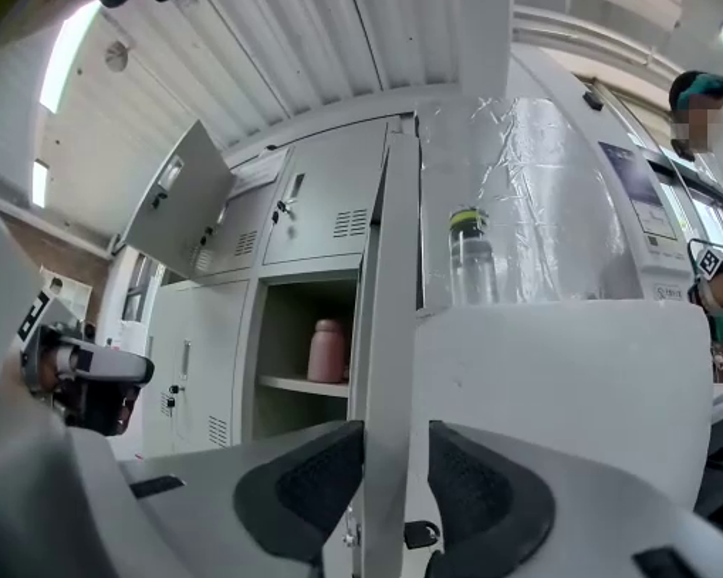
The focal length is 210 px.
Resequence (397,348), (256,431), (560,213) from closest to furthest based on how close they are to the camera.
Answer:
(397,348) < (560,213) < (256,431)

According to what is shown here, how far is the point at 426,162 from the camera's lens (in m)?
0.447

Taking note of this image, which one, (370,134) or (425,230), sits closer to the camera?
(425,230)

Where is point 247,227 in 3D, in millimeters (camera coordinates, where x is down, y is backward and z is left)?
(-167, -557, 305)

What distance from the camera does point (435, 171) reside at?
1.412ft

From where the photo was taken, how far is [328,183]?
501 mm

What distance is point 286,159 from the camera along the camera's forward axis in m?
0.616

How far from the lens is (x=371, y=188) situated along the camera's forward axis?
450mm

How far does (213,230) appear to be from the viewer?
624mm

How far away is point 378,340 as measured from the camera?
11.0 centimetres

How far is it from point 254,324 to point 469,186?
53.2 cm

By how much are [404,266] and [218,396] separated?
0.524 meters

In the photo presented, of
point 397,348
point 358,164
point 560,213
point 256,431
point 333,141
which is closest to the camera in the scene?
point 397,348

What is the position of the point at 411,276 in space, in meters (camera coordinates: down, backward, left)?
(-0.008, -0.119, -0.028)

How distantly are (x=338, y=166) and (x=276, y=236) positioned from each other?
0.743 feet

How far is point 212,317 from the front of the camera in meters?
0.498

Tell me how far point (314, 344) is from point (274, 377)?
116mm

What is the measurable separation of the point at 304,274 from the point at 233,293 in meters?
0.203

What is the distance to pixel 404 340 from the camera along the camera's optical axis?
0.109 meters

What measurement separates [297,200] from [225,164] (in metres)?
0.445

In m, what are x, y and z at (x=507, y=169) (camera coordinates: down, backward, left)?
(-0.270, -0.375, -0.301)

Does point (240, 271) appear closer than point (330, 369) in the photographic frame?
No
